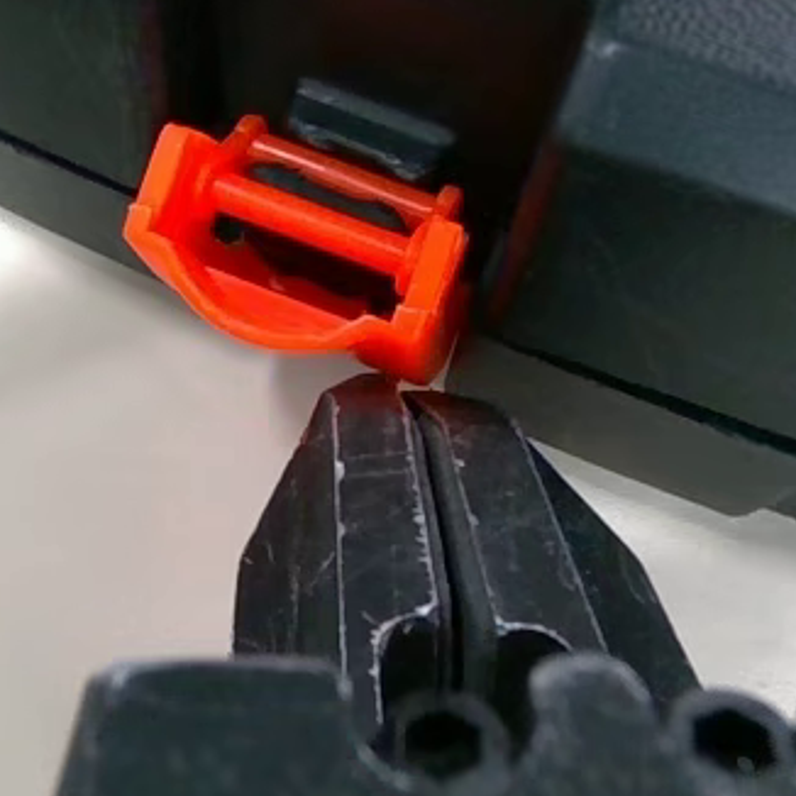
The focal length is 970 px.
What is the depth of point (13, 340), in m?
0.122
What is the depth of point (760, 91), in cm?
6.5
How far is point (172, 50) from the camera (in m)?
0.083
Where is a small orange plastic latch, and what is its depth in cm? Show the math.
Position in the image: (208, 223)
Edge pixels: (266, 345), (334, 159)
Apparent size = √((334 − 266)² + (345 − 159)²) = 198 px
Actual size ≈ 1.7 cm
Depth = focal length × actual size ÷ apparent size = 970 × 1.7 ÷ 198 = 8.3 cm
